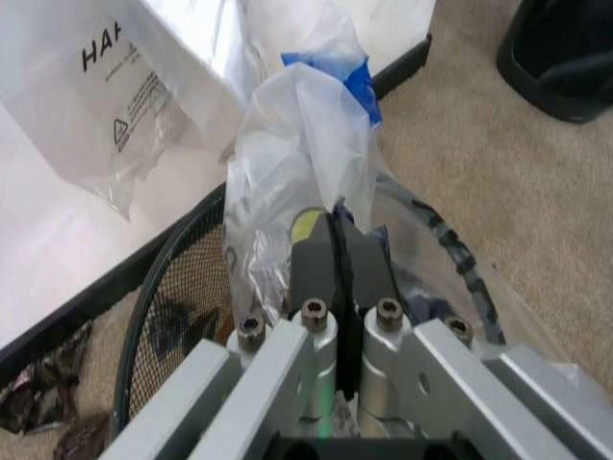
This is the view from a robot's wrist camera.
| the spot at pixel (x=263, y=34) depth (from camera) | 0.40m |
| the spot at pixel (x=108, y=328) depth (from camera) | 0.46m |
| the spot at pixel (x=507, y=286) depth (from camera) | 0.49m |
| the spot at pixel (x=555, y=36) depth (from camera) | 0.58m |
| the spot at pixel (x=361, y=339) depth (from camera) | 0.09m |
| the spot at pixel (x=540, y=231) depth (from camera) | 0.53m |
